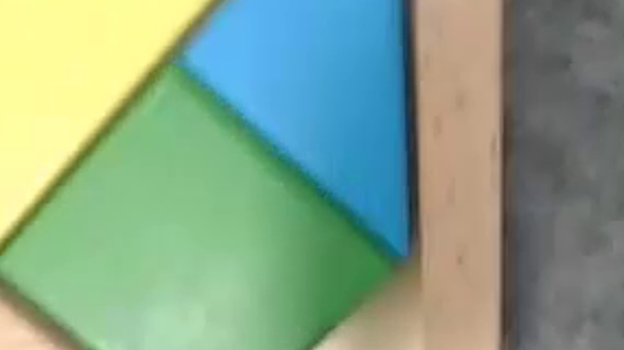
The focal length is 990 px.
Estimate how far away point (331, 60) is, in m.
0.122
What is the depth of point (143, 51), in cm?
12.4
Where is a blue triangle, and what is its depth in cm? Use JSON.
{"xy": [320, 40], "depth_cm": 12.1}
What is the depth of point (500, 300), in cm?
13.3
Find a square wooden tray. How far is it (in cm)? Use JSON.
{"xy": [465, 169], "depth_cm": 12.3}
